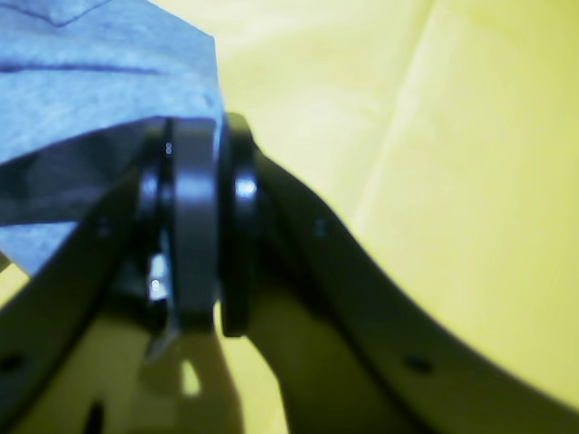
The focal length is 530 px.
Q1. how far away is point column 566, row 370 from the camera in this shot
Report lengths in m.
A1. Maybe 0.334 meters.

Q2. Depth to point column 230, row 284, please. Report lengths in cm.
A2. Point column 230, row 284 sits about 10.1 centimeters away.

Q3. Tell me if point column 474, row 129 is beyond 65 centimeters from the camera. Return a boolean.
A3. False

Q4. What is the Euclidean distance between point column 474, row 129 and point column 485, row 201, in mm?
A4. Looks like 43 millimeters.

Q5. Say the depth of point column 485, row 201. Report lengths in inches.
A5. It's about 12.8 inches away.

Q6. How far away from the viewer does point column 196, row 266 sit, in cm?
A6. About 9.6 centimeters.

